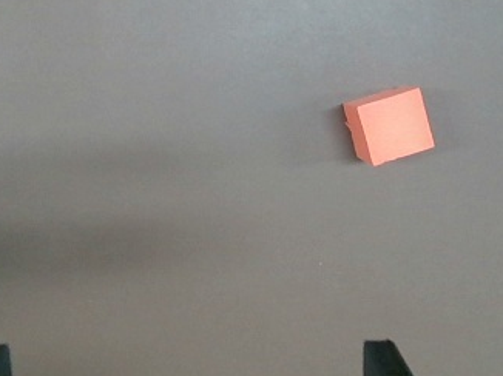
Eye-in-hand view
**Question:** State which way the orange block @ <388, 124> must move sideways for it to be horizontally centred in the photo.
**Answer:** left

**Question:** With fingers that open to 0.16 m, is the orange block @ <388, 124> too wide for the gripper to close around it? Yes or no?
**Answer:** No.

